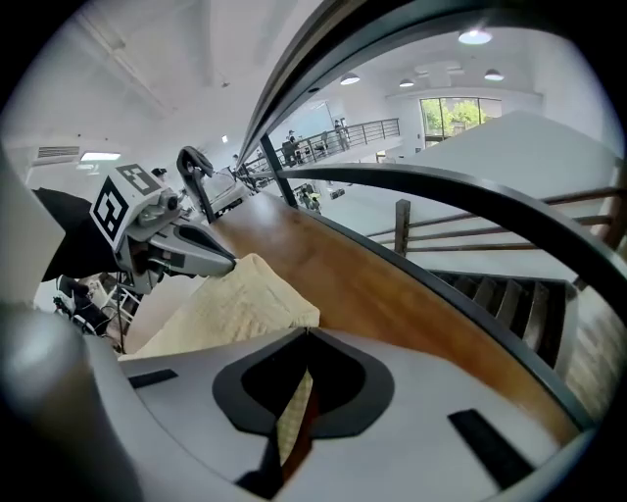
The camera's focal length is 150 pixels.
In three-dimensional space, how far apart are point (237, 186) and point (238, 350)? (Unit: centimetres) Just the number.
155.8
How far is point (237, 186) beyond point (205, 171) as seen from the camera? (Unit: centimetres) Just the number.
54.3
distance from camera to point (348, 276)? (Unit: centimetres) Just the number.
18.1
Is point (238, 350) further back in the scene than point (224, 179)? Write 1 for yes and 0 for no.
0
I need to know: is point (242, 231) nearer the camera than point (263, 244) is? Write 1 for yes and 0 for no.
0
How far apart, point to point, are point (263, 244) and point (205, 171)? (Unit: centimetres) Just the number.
86.7
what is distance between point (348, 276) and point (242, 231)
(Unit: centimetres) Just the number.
33.1
